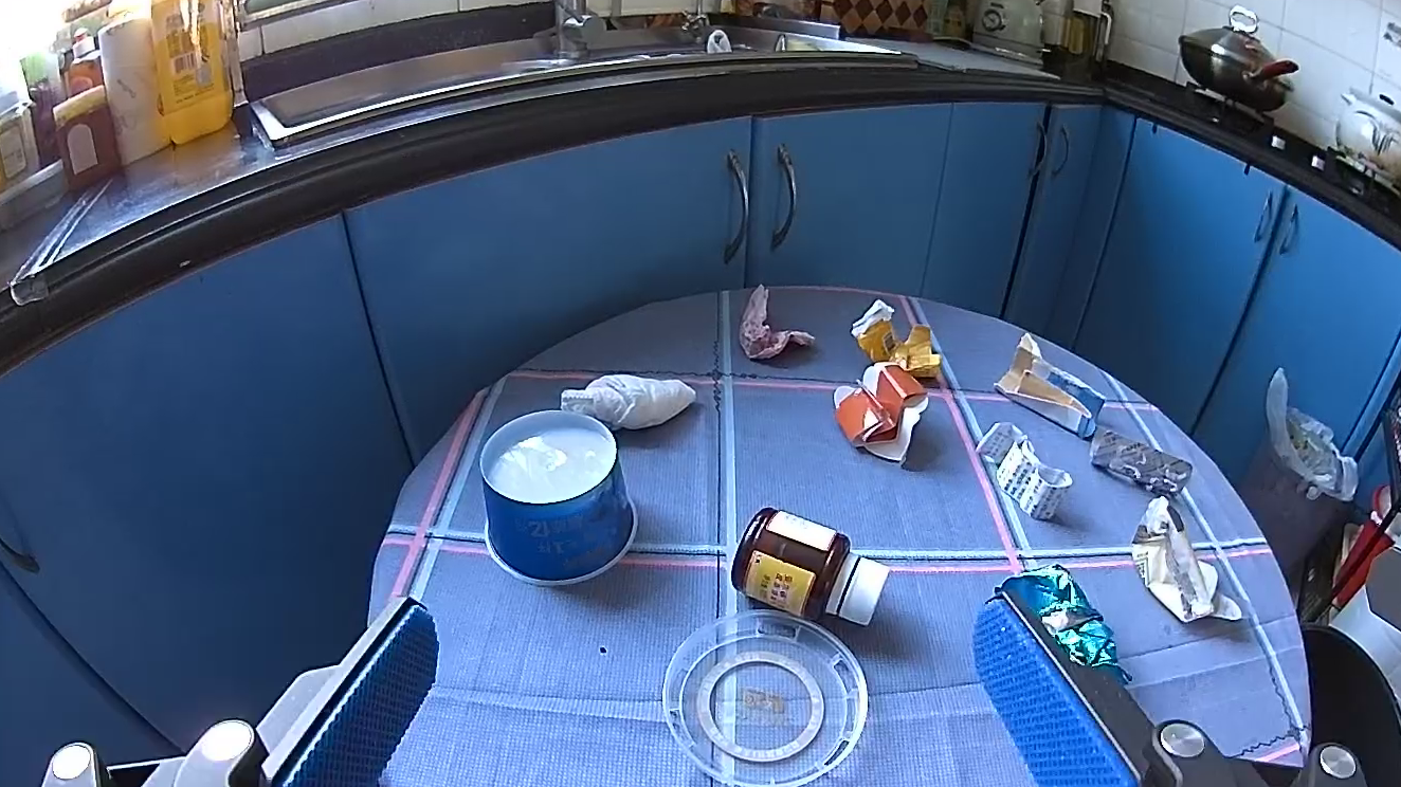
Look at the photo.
(1) Is pulling the brown medicine bottle at (797, 566) to the left in the photo a way to move it away from the blue paper cup?
Solution: no
(2) To stack the blue paper cup on top of the brown medicine bottle at (797, 566), which way across the picture must the blue paper cup be moved, left or right?
Solution: right
(3) Suppose the image is mirrored top-to-bottom; is the brown medicine bottle at (797, 566) then positioned higher in it than the white tissue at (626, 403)?
Solution: yes
